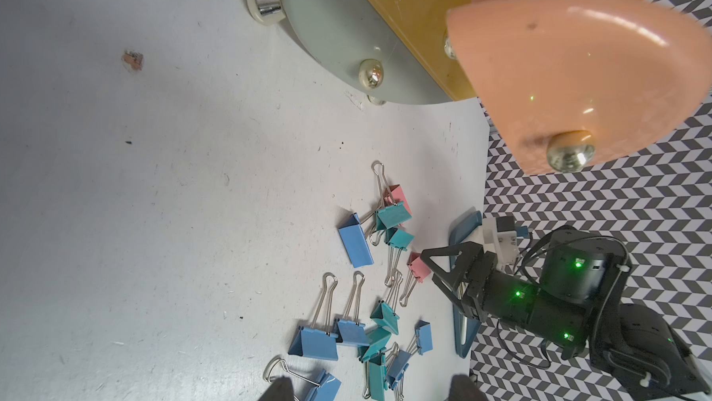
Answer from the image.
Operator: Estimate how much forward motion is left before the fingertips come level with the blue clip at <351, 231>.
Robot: 0.201 meters
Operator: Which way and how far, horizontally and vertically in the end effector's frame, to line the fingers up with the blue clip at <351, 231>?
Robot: left by 0.007 meters / down by 0.047 meters
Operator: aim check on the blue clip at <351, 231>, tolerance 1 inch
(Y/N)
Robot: N
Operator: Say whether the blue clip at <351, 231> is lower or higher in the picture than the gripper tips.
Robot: higher
